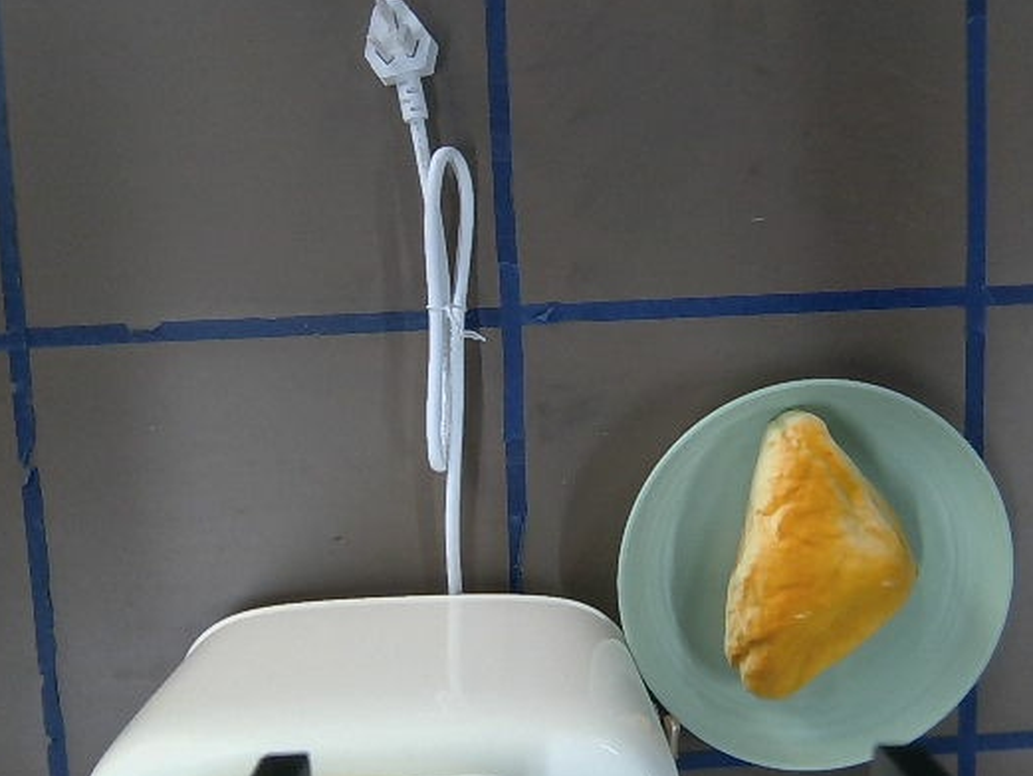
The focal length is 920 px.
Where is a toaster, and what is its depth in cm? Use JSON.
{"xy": [502, 705], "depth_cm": 34.0}
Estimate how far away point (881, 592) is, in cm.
43.6
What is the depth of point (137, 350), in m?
0.46
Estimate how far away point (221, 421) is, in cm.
46.3
